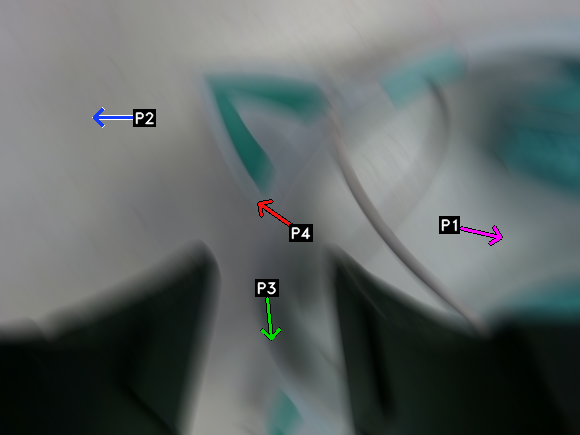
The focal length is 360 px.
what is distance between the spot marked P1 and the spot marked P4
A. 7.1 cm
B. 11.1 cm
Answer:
B
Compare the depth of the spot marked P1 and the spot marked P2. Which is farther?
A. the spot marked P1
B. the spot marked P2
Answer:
A
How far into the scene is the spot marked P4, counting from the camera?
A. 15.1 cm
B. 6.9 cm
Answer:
A
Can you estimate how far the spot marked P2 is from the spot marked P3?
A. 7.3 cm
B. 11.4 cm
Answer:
B
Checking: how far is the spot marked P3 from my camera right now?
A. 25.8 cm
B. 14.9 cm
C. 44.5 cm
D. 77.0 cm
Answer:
B
